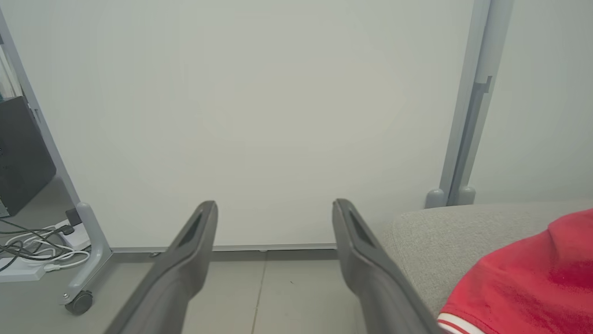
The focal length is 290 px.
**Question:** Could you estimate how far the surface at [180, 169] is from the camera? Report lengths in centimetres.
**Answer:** 69.9

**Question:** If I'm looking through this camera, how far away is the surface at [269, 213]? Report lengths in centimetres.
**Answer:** 76.1

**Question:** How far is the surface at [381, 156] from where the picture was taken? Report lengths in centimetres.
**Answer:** 69.8

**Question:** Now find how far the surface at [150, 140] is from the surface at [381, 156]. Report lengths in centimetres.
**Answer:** 56.2

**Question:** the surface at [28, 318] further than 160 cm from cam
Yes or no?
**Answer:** No.

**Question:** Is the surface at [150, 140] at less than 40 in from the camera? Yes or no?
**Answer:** Yes.

